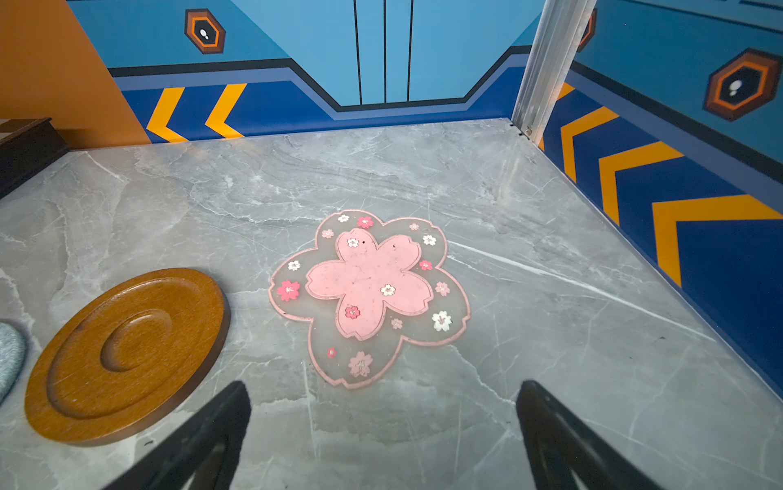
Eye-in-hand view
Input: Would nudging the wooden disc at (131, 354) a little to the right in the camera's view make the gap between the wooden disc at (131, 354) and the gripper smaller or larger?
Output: smaller
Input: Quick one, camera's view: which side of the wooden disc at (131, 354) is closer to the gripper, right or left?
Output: right
